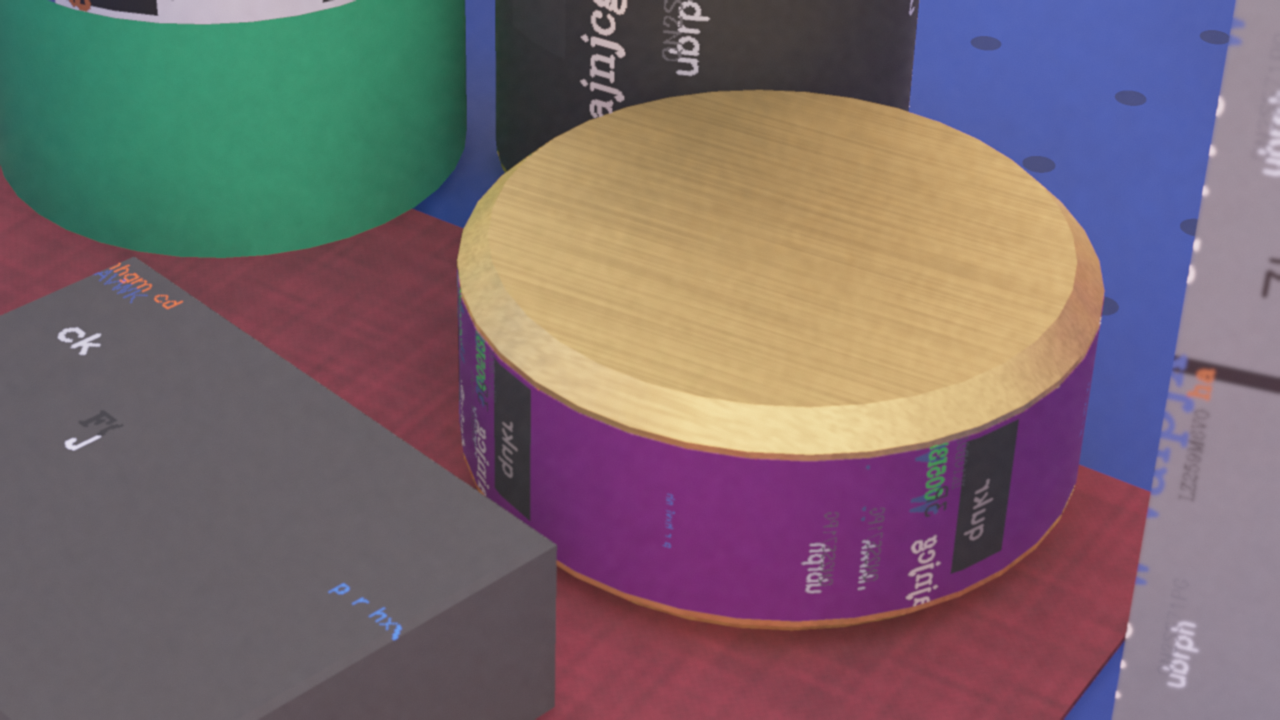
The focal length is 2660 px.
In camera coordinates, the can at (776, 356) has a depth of 12.8 inches.
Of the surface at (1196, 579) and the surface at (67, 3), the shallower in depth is the surface at (1196, 579).
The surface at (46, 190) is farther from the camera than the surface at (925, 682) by 3.1 inches.
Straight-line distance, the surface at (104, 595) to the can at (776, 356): 3.4 inches.
